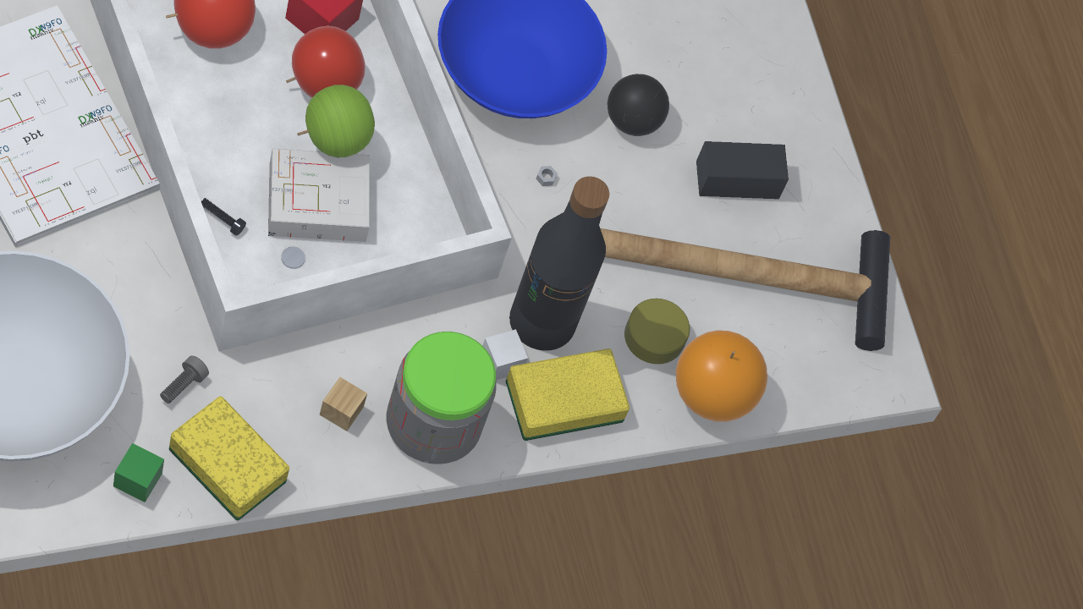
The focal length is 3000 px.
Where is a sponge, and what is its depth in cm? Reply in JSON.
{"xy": [228, 458], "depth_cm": 250.5}
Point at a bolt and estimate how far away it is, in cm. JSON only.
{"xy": [184, 379], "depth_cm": 254.7}
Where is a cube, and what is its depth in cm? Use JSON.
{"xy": [505, 352], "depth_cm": 259.8}
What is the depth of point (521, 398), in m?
2.580
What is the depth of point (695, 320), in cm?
267.8
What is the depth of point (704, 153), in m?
2.722
